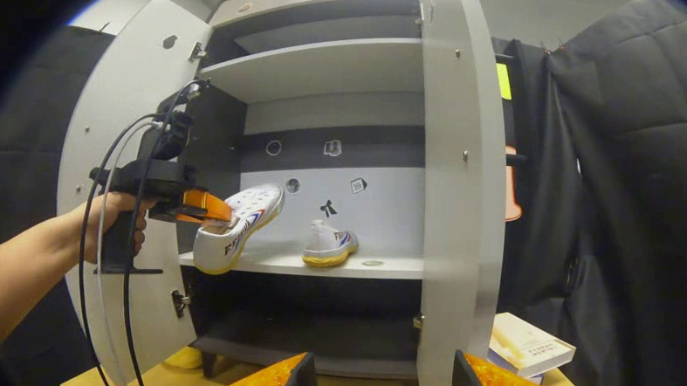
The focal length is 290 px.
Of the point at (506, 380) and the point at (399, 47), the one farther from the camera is the point at (399, 47).
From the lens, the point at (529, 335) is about 46cm away.
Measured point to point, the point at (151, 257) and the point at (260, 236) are 34cm apart.
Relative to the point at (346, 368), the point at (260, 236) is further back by 36cm.
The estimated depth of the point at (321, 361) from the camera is 39cm.
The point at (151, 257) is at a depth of 40cm.
